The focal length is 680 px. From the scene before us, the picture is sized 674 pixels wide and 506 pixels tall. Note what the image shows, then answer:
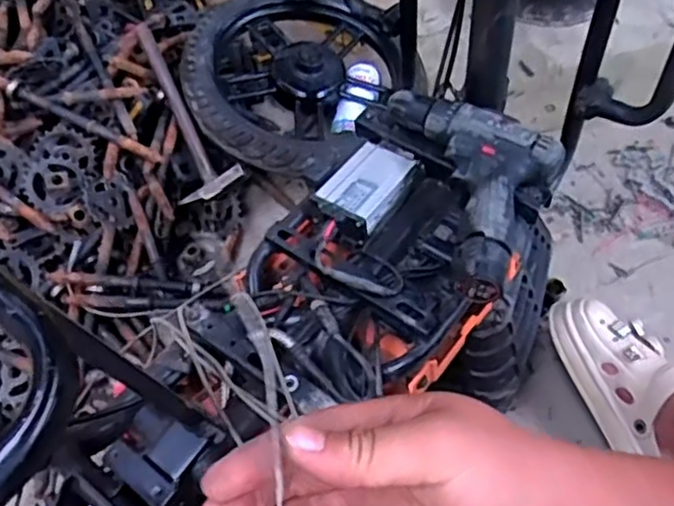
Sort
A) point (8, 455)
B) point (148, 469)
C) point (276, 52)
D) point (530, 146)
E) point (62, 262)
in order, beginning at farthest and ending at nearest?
point (276, 52) → point (62, 262) → point (530, 146) → point (148, 469) → point (8, 455)

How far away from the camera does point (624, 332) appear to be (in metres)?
0.860

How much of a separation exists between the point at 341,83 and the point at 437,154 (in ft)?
1.612

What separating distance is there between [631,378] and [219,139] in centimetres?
67.6

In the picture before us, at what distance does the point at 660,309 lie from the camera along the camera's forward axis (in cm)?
100.4

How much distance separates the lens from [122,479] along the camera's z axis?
0.570m

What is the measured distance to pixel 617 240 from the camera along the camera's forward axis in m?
1.068

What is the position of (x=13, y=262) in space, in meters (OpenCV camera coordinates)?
(-0.477, 0.015, 1.014)

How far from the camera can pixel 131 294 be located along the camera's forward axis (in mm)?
988

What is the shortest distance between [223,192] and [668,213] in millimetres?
716

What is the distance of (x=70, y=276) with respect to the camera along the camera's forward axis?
3.186ft

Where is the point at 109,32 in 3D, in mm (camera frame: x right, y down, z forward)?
(-397, -384, 1194)

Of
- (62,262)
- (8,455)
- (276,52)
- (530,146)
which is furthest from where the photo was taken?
(276,52)

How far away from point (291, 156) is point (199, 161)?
0.482ft

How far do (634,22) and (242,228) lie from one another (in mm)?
817

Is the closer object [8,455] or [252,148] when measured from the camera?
[8,455]

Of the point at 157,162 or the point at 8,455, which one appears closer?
the point at 8,455

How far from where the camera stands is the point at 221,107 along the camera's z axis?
1.065 metres

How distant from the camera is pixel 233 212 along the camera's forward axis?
3.549 ft

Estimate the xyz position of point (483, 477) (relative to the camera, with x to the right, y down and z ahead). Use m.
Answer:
(0.054, 0.083, 0.251)

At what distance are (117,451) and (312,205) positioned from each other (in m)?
0.313

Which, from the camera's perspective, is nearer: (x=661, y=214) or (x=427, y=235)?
(x=427, y=235)

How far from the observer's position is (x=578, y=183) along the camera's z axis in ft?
3.720
